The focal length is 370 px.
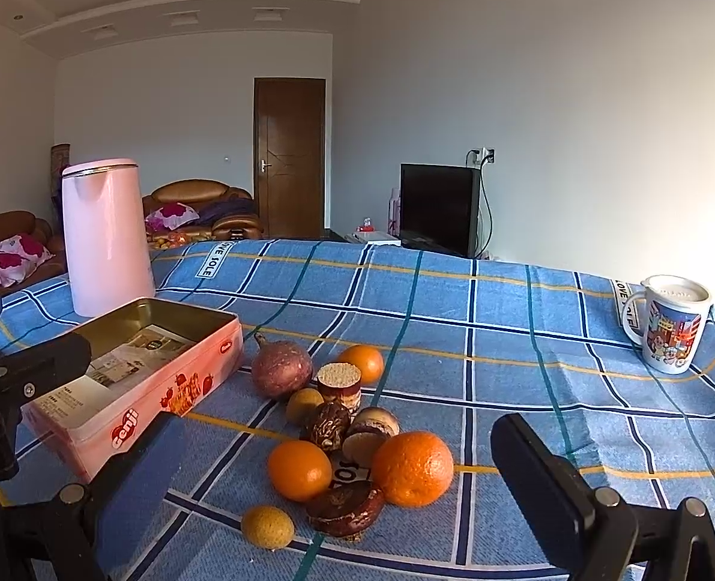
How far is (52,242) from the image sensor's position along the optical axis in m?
2.529

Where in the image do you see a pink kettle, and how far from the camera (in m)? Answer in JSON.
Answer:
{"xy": [108, 237], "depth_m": 0.410}

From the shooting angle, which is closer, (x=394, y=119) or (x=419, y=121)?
(x=419, y=121)

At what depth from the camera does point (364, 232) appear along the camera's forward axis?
2572mm

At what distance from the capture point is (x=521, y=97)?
1.397 meters

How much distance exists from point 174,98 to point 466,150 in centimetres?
354.8

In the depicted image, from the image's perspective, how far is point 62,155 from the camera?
3178mm

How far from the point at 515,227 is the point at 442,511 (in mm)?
1622

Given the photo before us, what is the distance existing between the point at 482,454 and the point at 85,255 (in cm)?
51.3

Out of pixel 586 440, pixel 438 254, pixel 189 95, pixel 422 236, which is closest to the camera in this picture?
pixel 586 440

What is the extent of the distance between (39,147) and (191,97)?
1.951 metres

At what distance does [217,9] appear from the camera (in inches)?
113.92

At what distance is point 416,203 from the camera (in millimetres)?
2120

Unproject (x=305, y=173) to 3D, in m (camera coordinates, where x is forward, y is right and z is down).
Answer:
(4.482, -0.640, -1.483)

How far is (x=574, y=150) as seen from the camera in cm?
119.8

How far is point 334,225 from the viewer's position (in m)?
4.516

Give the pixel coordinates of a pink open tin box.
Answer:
[152, 369]

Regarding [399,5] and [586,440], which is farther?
[399,5]

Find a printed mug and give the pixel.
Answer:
(671, 323)

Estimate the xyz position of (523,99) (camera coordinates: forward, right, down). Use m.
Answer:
(1.392, 0.761, -0.869)

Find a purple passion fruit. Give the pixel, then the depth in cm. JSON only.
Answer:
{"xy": [281, 372], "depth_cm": 26.7}
